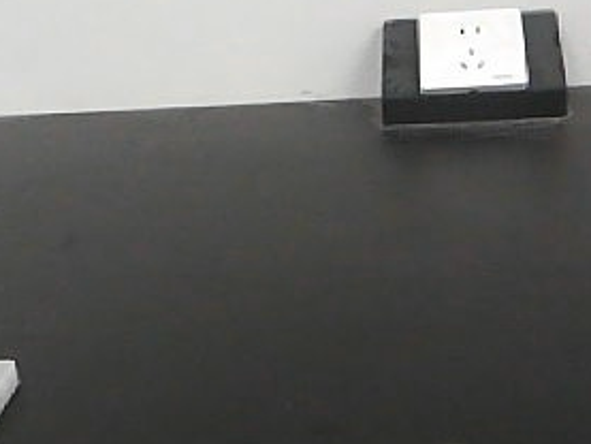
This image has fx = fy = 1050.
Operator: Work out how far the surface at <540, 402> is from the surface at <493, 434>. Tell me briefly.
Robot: About 0.030m apart.
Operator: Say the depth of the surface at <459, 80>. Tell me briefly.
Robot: Close to 0.809m.
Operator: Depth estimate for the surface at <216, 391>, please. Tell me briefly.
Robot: Maybe 0.459m.
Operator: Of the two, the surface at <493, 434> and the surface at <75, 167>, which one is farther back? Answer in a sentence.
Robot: The surface at <75, 167> is the farther one.
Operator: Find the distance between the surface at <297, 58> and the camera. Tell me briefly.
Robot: Maybe 0.925m.
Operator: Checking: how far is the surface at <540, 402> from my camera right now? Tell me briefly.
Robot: 0.431m.
